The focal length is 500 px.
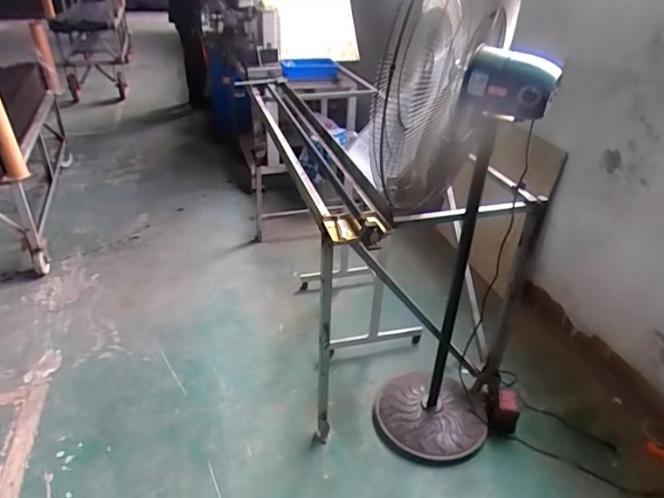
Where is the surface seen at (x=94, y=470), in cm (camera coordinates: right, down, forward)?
(-77.5, 72.4, 163.0)

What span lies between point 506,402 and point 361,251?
0.833 metres

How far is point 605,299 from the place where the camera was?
2003mm

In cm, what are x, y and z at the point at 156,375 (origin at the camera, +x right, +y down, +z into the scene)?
(-69.7, 50.2, 198.4)

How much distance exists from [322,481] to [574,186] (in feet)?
4.845

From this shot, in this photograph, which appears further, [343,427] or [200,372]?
[200,372]

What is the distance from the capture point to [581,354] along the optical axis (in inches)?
83.09

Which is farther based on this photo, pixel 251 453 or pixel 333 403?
pixel 333 403

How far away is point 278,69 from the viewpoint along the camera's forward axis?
2.310m

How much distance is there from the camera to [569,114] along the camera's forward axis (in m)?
1.848

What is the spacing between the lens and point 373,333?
2.112 m

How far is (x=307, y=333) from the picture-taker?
2173 mm

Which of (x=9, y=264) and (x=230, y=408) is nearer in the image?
(x=230, y=408)

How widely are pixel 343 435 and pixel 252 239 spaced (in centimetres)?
133.8

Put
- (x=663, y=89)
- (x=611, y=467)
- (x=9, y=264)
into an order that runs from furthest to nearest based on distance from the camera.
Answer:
1. (x=9, y=264)
2. (x=611, y=467)
3. (x=663, y=89)

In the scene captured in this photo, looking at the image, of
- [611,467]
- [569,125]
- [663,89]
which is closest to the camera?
[663,89]

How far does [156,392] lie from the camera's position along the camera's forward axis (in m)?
1.913

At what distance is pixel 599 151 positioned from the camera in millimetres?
1854

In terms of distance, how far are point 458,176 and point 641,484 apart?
1.180m

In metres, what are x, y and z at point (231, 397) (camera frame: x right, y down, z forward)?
(-0.391, 0.579, 1.949)

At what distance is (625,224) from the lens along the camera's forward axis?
187.5cm

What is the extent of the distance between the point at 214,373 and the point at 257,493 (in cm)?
57.6

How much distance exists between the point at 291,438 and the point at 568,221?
4.689ft
